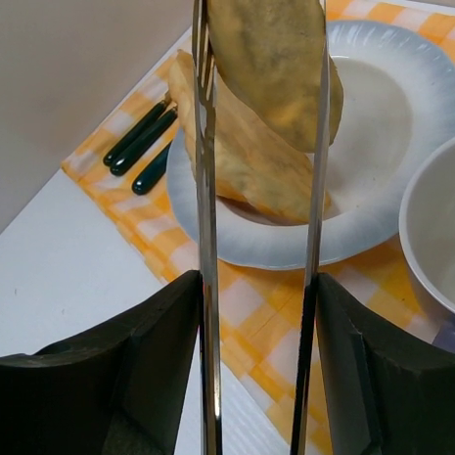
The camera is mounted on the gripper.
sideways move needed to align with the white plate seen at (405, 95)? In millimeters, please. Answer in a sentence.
With respect to the gripper tips, the lateral displacement of the white plate seen at (405, 95) is 94 mm to the right.
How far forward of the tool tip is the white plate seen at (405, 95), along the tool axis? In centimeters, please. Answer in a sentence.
Looking down the gripper's axis, the fingertips are behind the white plate seen at (405, 95) by 15.3 cm.
